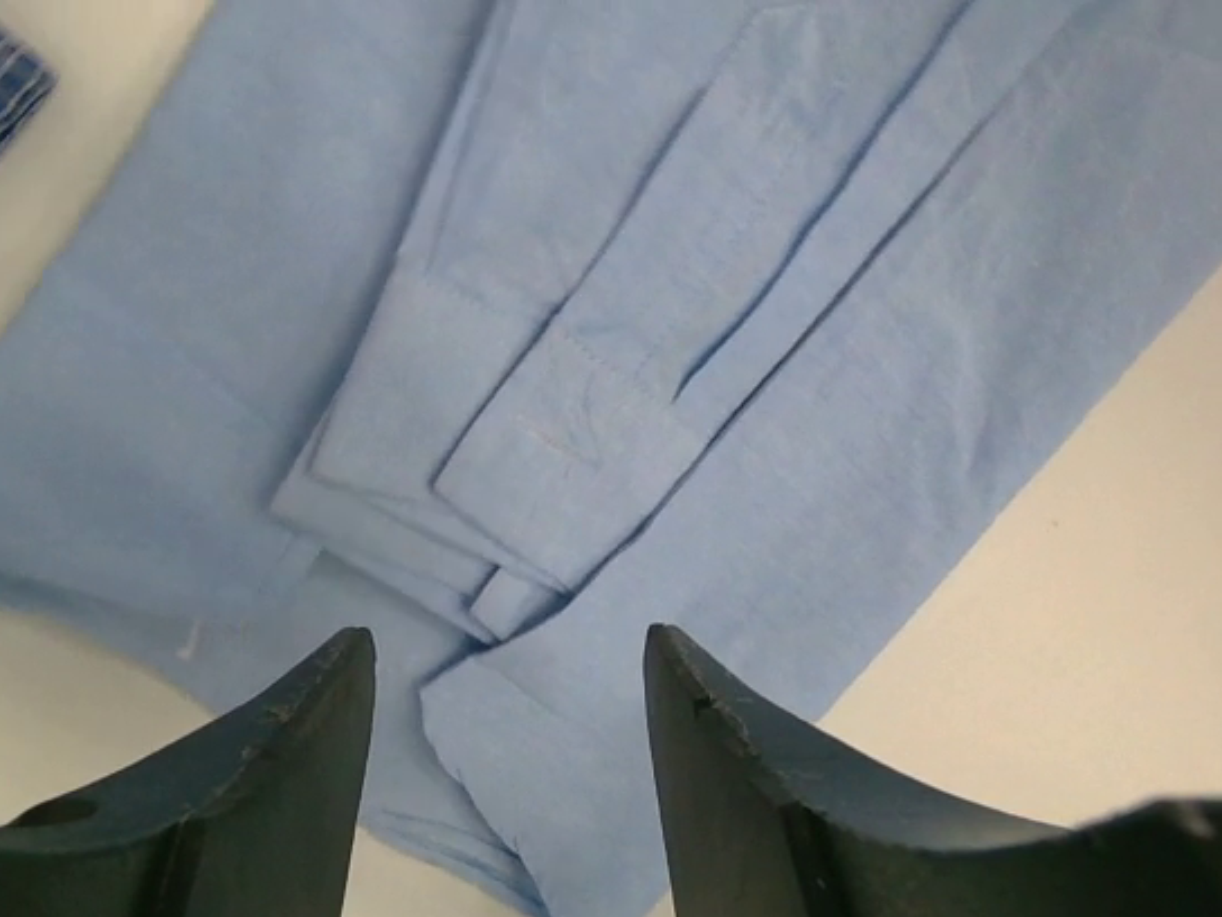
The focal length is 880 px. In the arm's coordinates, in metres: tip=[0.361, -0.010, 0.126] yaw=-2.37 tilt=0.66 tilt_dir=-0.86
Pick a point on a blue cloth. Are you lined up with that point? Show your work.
Blue cloth: pixel (1072, 225)
Spot straight below the gripper: (489, 517)
Gap right in the image ≈ 0.164 m
Gap up in the image ≈ 0.079 m
Image right, in the arm's axes = (cos(yaw), sin(yaw)) = (cos(-2.37), sin(-2.37)) = (-0.717, -0.697)
Image up, in the arm's axes = (-sin(yaw), cos(yaw)) = (0.697, -0.717)
Move = gap right · image right + gap up · image up = 0.164 · (-0.717, -0.697) + 0.079 · (0.697, -0.717) = (-0.063, -0.171) m
New position = tip + move = (0.361, -0.010) + (-0.063, -0.171) = (0.298, -0.181) m
Distance to move = √((-0.063)² + (-0.171)²) = 0.182 m
Lined up (within 0.02 m)? 0.182 ≥ 0.02, so no
